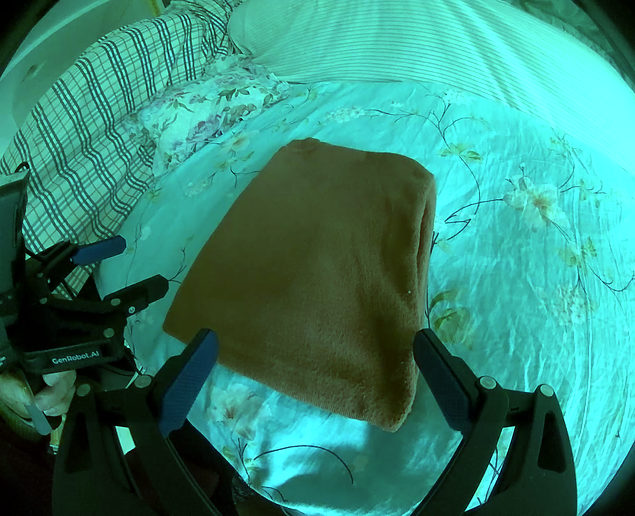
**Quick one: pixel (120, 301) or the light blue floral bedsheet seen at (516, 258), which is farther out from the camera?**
The light blue floral bedsheet seen at (516, 258)

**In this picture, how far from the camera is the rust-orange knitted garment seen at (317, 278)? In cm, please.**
19.8 centimeters

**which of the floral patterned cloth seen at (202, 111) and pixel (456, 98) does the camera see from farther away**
The floral patterned cloth seen at (202, 111)

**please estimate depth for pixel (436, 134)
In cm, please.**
32.9 centimeters

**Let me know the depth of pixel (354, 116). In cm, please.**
40.8 centimeters

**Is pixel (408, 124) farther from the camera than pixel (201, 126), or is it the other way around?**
Pixel (201, 126)

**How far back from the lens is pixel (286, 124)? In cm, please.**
46.1 centimeters

